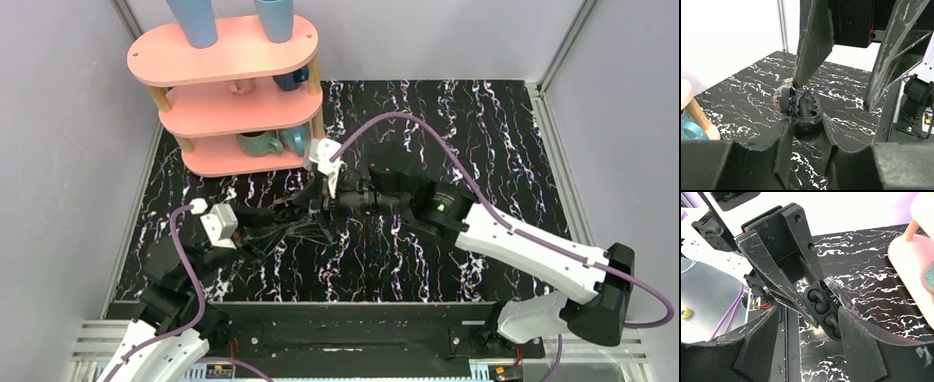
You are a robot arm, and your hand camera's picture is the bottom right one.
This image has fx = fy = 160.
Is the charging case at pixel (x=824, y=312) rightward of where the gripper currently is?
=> yep
